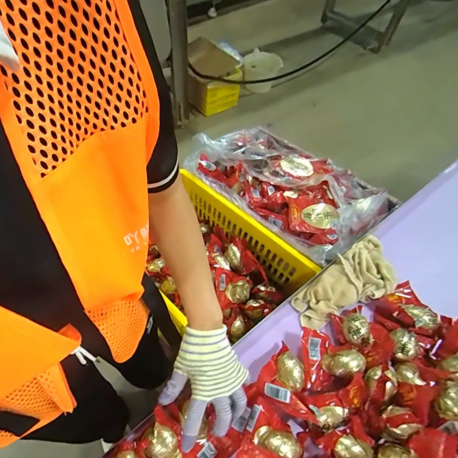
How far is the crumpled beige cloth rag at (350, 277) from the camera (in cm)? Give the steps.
Endpoints: (293, 308), (387, 260)
True size ≈ 19.9 cm
Apparent size = √((387 − 293)² + (308 − 260)²) = 106 px
Focal length ≈ 280 px
Distance from the camera = focal length × true size ÷ apparent size = 280 × 19.9 ÷ 106 = 52.6 cm
